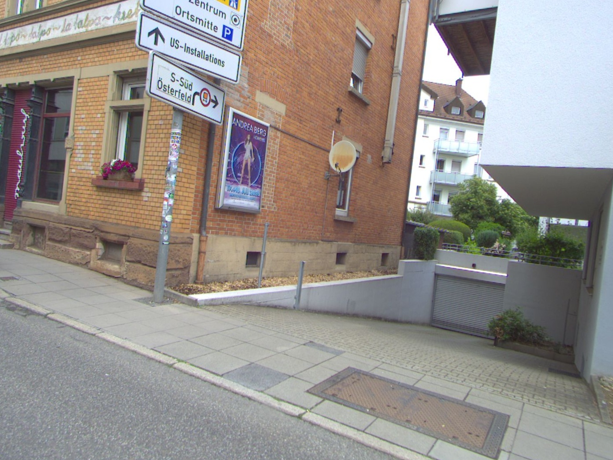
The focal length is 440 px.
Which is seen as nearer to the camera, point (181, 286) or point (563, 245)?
point (181, 286)

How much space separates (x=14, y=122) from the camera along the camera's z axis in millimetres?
10713

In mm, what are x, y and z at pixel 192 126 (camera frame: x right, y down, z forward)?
(-1994, -1754, 7643)

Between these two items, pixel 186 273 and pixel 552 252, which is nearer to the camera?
pixel 186 273

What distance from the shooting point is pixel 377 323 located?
11639 millimetres

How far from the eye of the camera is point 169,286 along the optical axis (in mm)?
7471

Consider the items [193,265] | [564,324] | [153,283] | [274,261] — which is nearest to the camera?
[153,283]

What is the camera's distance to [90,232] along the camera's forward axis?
849 cm

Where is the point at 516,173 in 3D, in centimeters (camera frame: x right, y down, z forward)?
(343, -89, 714)

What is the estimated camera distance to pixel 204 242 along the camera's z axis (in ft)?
26.2

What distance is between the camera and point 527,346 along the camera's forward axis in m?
12.7

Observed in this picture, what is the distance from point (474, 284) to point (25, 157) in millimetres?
16723

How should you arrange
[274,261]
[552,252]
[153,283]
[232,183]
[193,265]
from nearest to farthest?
[153,283]
[193,265]
[232,183]
[274,261]
[552,252]

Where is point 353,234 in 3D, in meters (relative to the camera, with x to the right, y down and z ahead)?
(1.50, 0.15, 13.84)

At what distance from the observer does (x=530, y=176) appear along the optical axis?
7.20 meters

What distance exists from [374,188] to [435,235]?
498 cm

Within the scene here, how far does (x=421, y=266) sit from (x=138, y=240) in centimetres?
1240

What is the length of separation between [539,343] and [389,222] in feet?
20.4

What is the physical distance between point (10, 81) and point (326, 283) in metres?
8.90

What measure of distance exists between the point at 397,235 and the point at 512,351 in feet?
21.4

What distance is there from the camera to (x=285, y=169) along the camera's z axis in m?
10.2

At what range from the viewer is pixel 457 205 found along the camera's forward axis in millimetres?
37697

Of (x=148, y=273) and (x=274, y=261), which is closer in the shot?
(x=148, y=273)
